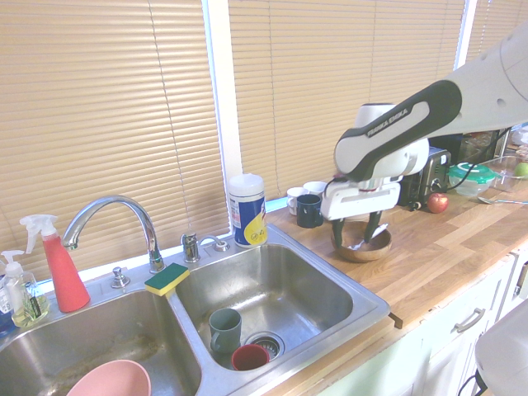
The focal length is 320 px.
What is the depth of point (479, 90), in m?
0.40
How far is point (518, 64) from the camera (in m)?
0.37
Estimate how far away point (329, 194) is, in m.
0.72
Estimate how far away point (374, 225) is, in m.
0.81
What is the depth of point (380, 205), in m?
0.78
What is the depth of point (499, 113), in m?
0.40
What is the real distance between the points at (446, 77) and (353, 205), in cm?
36.4
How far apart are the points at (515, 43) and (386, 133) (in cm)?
18.3
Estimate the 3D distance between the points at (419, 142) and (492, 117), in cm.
18.6
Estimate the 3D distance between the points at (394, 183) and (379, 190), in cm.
3.7
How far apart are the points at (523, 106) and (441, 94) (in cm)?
8.9
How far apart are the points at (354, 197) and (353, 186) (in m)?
0.03
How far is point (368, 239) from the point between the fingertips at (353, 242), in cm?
4.1
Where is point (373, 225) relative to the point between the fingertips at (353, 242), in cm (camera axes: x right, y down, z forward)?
4.5, -4.6, -1.7
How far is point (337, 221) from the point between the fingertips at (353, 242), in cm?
9.6
